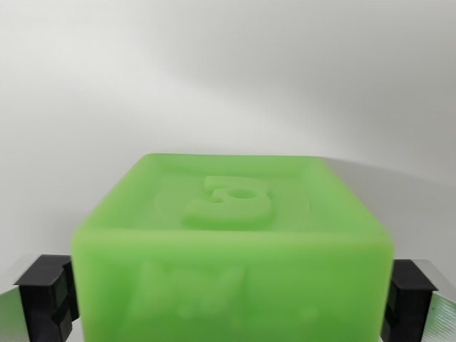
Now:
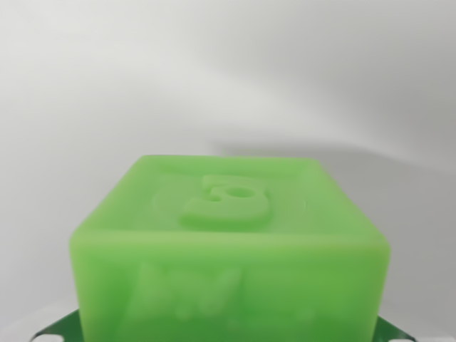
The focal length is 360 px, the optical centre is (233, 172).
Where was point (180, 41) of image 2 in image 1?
[174, 27]
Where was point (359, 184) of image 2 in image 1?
[404, 212]
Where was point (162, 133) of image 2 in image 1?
[151, 147]
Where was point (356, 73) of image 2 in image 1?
[406, 69]
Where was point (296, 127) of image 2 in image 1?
[325, 139]
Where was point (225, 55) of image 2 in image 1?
[233, 45]
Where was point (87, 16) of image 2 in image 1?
out of view
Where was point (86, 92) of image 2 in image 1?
[52, 94]
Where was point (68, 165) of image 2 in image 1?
[31, 187]
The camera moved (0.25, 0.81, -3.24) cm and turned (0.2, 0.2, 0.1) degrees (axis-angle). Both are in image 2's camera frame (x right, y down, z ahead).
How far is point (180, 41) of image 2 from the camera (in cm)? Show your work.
Match in image 1: (174, 27)
Lens distortion: small
Without the rotation = (174, 27) rotated by (-0.2, -0.2, -0.1) degrees = (173, 28)
Shift in y = 28 - 41 = -13 px
Pixels from centre = 28 - 172 = -144 px
Depth = (focal length * move down - pixels from centre * move ahead) / shift = (360 * 0.81 - (-144) * (-3.24)) / (-13) = (291.6 - 466.56) / (-13) = -174.96 / (-13) = 13.5 cm
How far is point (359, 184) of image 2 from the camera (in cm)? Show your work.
Match in image 1: (404, 212)
Lens distortion: small
Without the rotation = (404, 212) rotated by (-0.2, -0.2, -0.1) degrees = (403, 213)
Shift in x = 403 - 359 = 44 px
Pixels from centre = 403 - 233 = 170 px
Depth = (focal length * move right - pixels from centre * move ahead) / shift = (360 * 0.25 - 170 * (-3.24)) / 44 = (90 - (-550.8)) / 44 = 640.8 / 44 = 14.6 cm
